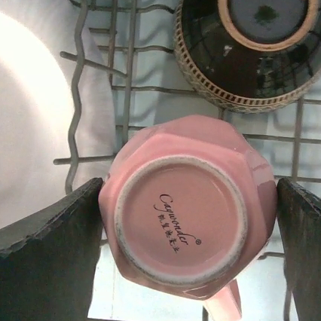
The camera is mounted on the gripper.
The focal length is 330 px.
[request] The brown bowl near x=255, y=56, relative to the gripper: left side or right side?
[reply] Easy: right.
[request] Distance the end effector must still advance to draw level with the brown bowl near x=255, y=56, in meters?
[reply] Roughly 0.07 meters ahead of the tips.
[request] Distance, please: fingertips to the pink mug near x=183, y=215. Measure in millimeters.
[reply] About 36 millimeters straight-line.
